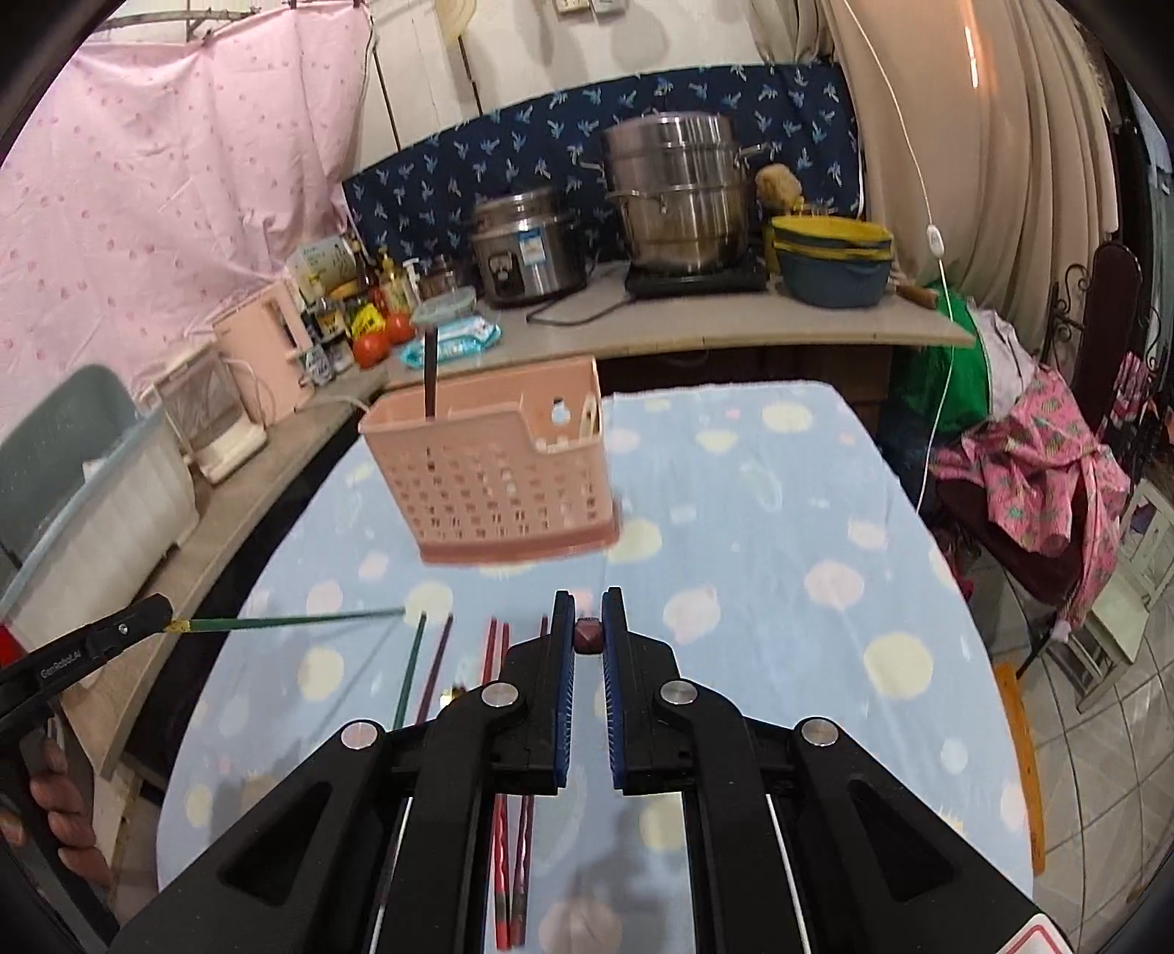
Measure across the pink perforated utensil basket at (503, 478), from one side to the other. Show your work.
Physical span ≈ 16.1 cm
Edges: (474, 374), (503, 562)
Span in the image = √((503 − 474)² + (562 − 374)²) = 190 px
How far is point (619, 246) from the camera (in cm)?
112.3
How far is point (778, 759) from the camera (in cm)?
6.2
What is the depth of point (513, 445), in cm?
31.9
